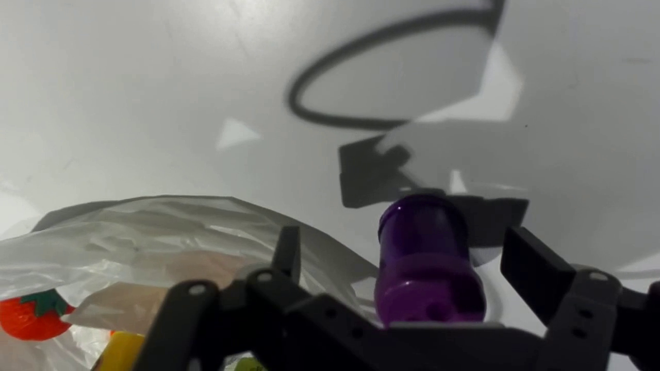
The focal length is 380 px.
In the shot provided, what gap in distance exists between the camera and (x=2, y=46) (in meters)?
0.18

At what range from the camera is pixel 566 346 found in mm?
79

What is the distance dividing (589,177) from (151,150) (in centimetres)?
21.8

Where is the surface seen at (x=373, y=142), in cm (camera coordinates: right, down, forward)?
(2.0, -2.2, 18.1)

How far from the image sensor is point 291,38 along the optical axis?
161mm

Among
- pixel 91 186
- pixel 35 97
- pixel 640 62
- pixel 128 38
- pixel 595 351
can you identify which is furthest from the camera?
pixel 91 186

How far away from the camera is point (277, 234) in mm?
205

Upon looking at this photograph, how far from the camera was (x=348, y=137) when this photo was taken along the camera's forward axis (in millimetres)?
182

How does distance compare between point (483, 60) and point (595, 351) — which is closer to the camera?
point (595, 351)

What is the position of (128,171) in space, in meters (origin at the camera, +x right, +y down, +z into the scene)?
(-0.114, -0.009, 0.212)

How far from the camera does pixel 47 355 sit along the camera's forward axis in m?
0.30

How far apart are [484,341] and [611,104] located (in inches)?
4.94

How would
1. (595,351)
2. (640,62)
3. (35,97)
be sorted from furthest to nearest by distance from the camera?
(35,97)
(640,62)
(595,351)

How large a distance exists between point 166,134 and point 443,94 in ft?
0.45

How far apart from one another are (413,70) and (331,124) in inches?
1.74

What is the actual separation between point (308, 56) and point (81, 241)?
0.14 metres

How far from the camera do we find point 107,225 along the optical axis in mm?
199

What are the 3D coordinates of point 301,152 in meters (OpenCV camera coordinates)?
(-0.015, -0.018, 0.190)

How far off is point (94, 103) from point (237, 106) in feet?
0.25

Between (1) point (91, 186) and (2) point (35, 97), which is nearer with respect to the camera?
(2) point (35, 97)

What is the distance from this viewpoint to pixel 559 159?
17.3 cm

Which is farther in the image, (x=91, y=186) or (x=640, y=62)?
(x=91, y=186)

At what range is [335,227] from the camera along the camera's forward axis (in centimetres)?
21.2
